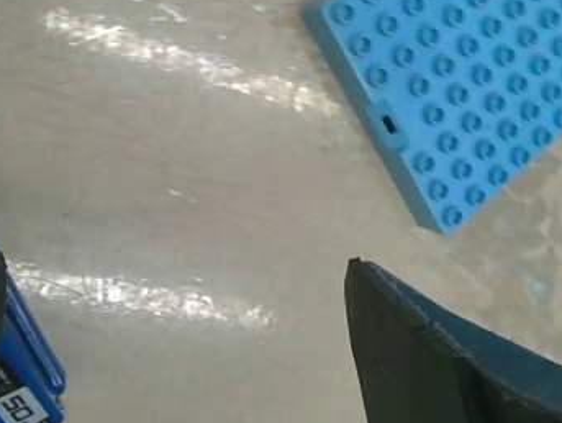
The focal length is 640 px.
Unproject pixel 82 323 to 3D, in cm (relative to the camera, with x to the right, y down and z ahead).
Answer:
(-8.3, 4.7, 26.4)

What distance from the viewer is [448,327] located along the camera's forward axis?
0.11m

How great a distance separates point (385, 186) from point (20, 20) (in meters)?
0.18

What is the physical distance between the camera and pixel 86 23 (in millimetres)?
240

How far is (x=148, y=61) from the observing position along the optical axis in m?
0.25

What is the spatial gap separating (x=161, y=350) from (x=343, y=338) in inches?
3.66

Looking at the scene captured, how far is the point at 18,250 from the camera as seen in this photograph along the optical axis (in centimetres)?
24.7

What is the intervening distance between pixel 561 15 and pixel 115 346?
26.3 cm

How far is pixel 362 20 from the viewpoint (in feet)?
0.90

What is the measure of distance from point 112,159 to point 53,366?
0.09 meters

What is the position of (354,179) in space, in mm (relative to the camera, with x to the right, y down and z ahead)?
(34, -16, 310)

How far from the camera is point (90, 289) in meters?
0.26

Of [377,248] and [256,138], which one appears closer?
[256,138]

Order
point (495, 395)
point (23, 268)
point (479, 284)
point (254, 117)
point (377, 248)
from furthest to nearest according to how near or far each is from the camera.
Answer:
point (479, 284), point (377, 248), point (254, 117), point (23, 268), point (495, 395)

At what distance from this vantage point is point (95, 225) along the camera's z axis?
25.8 centimetres

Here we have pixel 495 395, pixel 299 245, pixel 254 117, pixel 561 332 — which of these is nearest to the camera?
pixel 495 395

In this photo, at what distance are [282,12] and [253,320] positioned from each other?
5.52 inches

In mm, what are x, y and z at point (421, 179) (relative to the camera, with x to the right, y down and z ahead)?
(64, -15, 303)

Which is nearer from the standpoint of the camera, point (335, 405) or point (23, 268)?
point (23, 268)

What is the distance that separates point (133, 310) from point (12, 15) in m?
0.13

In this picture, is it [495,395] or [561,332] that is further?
[561,332]

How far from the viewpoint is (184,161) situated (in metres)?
0.27

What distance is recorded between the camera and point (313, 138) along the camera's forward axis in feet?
0.97
